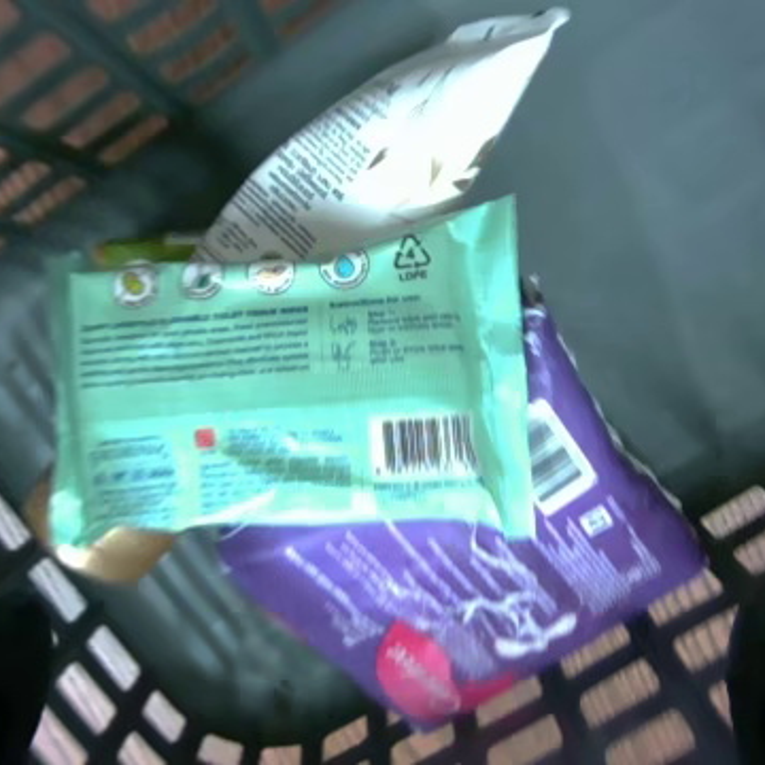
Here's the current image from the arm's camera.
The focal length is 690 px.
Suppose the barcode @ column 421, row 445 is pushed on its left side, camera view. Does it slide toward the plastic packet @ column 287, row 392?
No
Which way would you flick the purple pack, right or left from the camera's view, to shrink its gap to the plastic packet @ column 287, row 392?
Left
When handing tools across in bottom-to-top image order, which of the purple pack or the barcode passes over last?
The barcode
